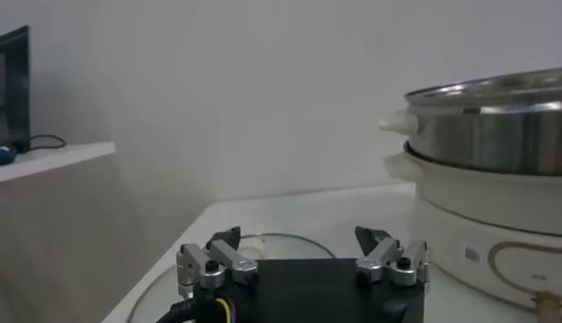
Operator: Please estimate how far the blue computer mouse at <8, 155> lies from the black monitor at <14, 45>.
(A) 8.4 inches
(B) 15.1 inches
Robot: (B) 15.1 inches
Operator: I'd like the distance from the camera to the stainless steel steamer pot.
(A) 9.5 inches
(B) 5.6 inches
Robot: (A) 9.5 inches
